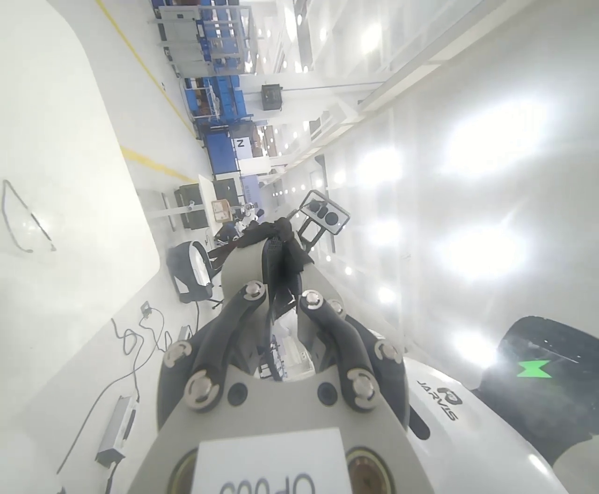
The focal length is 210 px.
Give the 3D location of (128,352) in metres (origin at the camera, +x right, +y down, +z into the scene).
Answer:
(-1.058, 0.712, 1.383)

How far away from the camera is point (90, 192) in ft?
1.370

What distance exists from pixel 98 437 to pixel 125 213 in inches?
50.68

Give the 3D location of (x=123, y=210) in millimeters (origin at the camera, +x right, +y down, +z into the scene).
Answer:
(-411, -88, 522)

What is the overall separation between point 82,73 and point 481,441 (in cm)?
101.1

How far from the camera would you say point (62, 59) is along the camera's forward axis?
1.359 feet

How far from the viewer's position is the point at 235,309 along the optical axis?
0.087 meters

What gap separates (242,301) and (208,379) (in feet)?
0.109

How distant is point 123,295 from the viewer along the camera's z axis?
453mm

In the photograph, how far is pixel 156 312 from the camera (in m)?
1.791

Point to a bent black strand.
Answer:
[39, 224]

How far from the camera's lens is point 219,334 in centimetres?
7.7

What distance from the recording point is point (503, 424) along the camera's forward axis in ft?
1.114

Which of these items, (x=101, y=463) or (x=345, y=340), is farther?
(x=101, y=463)

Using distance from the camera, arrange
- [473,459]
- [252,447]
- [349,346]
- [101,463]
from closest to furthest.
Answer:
[252,447] < [349,346] < [473,459] < [101,463]

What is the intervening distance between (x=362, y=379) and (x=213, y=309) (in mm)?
3482

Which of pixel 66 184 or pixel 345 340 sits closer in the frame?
pixel 345 340

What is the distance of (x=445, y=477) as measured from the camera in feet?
0.922
